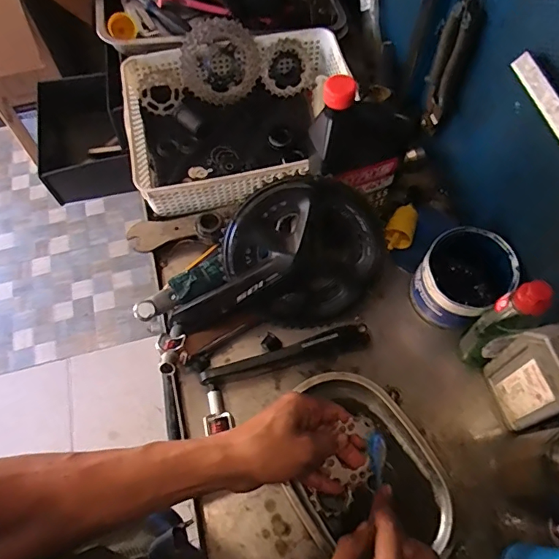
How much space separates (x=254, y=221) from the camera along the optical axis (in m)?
0.541

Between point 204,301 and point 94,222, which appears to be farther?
point 94,222

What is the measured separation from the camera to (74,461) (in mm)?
383

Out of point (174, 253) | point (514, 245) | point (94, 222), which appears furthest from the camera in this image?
point (94, 222)

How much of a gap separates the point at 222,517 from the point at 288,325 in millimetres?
235

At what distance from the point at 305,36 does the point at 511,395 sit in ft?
1.907

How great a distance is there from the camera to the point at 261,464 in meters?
0.391

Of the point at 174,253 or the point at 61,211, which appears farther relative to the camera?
the point at 61,211

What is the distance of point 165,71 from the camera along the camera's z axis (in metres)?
0.716

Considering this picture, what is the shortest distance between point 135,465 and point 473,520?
36.2cm

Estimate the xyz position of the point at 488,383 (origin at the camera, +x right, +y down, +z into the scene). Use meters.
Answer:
(0.248, 0.123, 0.554)

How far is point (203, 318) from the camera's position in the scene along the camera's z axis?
569mm

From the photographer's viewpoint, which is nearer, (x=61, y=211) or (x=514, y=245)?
(x=514, y=245)

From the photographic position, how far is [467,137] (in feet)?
1.965

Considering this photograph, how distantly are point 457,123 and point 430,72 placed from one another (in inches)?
2.90

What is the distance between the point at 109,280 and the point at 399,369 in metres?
1.241

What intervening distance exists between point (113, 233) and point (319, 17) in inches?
44.63

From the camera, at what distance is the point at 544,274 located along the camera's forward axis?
49.8cm

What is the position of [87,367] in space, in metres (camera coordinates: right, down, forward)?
(-0.604, 0.278, 1.467)

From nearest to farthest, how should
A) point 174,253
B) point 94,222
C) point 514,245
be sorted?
1. point 514,245
2. point 174,253
3. point 94,222

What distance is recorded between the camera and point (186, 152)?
71.2 centimetres

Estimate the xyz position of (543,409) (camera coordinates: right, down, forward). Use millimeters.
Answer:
(261, 129, 462)

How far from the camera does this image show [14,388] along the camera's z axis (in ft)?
4.736
